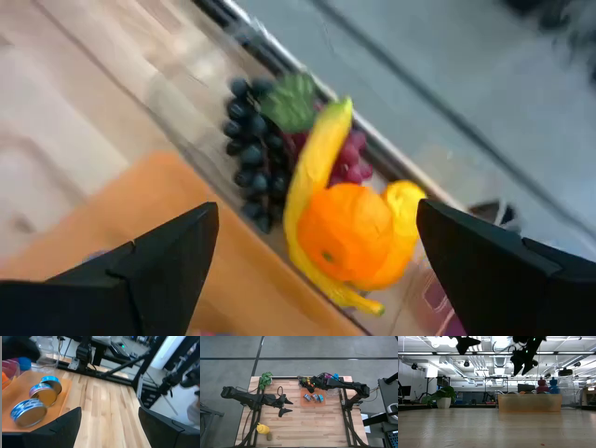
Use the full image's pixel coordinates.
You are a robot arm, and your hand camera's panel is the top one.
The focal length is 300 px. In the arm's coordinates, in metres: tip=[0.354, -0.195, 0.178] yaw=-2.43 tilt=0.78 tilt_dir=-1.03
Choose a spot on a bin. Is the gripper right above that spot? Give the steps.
Bin: at (201, 122)
Where the gripper would land: (272, 264)
Gap right in the image: about -0.081 m
Gap up in the image: about 0.141 m
Image right, in the arm's axes = (cos(yaw), sin(yaw)) = (cos(-2.43), sin(-2.43)) = (-0.757, -0.653)
Image up, in the arm's axes = (-sin(yaw), cos(yaw)) = (0.653, -0.757)
Move = gap right * image right + gap up * image up = -0.081 * (-0.757, -0.653) + 0.141 * (0.653, -0.757) = (0.153, -0.054) m
Goal = tip + move = (0.354, -0.195) + (0.153, -0.054) = (0.507, -0.249) m
Distance to move = sqrt(0.153^2 + (-0.054)^2) = 0.162 m
Lined up (within 0.02 m)? 0.162 >= 0.02, so no
